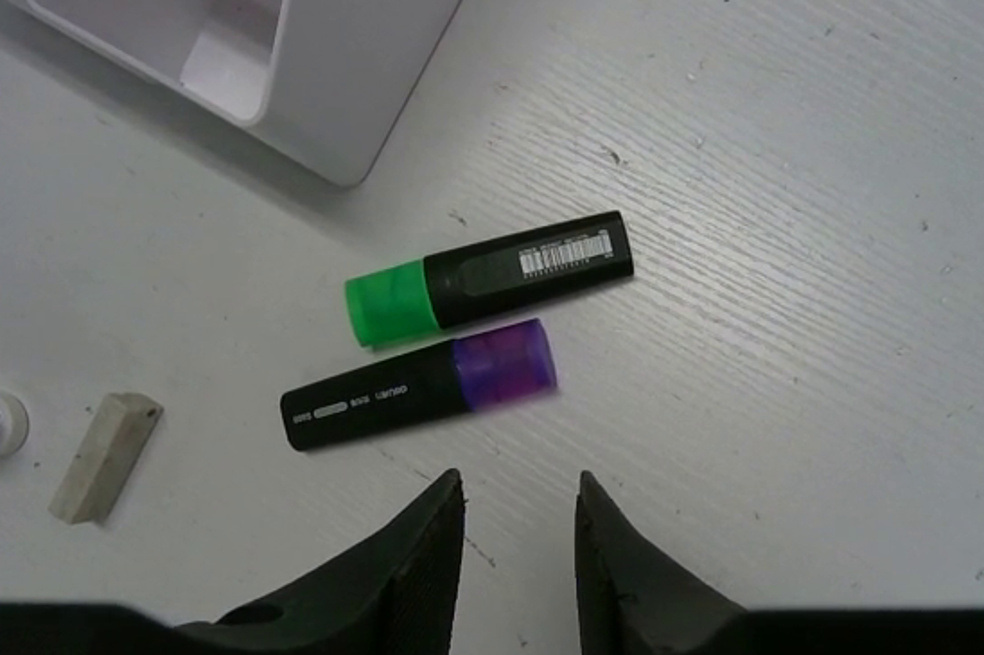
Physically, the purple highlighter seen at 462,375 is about 105 millimeters in length.
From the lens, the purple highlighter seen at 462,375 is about 250 millimeters away.
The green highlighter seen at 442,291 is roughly 26 millimeters across.
